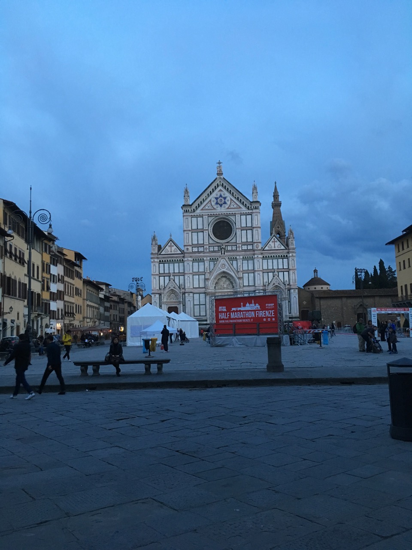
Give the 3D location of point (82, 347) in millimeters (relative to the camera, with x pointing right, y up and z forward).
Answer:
(-9707, -5723, 38250)

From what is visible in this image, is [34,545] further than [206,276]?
No

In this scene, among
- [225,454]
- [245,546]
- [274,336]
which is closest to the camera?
[245,546]

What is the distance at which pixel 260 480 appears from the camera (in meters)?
4.51

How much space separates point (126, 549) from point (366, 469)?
2.63 meters

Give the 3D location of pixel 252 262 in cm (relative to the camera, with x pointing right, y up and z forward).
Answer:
(679, 177, 7025)

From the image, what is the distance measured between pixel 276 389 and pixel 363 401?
2.64m

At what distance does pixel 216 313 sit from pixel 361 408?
24317 millimetres

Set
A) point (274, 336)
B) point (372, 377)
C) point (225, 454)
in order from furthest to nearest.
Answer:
point (274, 336) > point (372, 377) > point (225, 454)

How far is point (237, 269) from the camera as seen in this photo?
70062 millimetres

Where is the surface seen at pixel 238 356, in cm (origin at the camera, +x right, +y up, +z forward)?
(140, -352, 2094)

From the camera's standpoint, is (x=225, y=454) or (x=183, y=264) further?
(x=183, y=264)

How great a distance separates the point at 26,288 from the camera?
4103cm

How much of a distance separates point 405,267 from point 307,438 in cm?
5166

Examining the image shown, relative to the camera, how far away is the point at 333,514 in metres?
3.64

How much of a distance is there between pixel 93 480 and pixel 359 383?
28.5 feet

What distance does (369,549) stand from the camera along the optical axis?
3.05 metres

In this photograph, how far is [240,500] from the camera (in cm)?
399

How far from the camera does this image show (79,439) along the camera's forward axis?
6320mm

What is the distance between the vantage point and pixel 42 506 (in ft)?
13.0

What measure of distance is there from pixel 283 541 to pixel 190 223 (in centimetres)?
6910

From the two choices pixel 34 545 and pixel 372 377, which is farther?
pixel 372 377

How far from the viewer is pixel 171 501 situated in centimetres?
400
